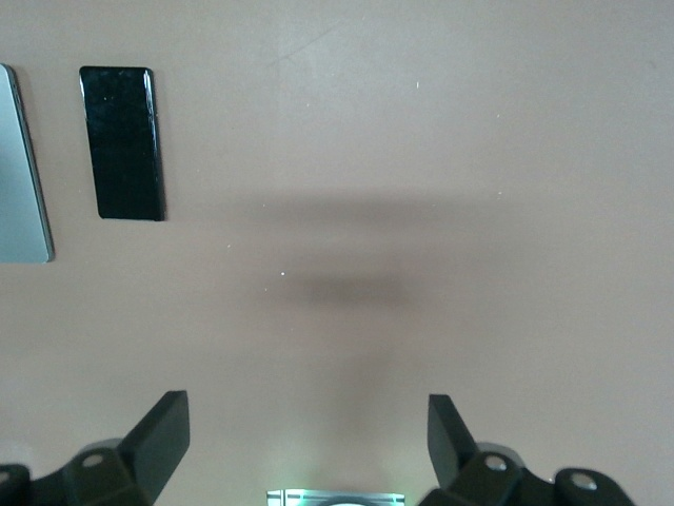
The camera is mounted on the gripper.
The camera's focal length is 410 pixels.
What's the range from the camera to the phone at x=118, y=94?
415 mm.
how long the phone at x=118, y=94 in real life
156 mm.
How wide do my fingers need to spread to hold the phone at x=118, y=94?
75 mm.
